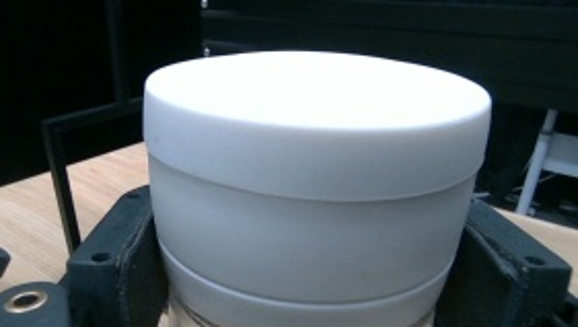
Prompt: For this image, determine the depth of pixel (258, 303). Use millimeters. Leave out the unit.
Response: 67

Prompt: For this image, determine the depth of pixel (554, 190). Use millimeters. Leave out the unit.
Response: 2177

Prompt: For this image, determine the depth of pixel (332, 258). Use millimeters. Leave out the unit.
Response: 63

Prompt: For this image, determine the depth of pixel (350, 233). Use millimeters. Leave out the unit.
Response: 62

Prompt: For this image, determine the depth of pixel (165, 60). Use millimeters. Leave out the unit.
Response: 1434

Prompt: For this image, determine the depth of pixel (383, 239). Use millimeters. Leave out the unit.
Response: 64

